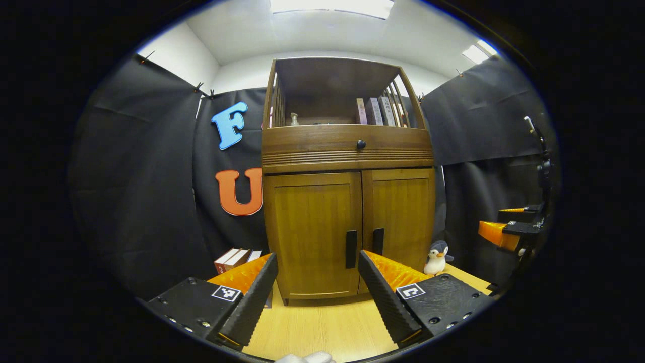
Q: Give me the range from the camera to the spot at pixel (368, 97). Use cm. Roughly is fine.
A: 74 centimetres
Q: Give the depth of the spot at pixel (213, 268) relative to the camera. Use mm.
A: 723 millimetres
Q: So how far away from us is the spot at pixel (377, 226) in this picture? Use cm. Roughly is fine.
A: 44 centimetres
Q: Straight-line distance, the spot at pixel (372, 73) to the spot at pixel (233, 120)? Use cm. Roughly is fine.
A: 83 centimetres
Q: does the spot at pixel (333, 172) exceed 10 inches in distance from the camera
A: Yes
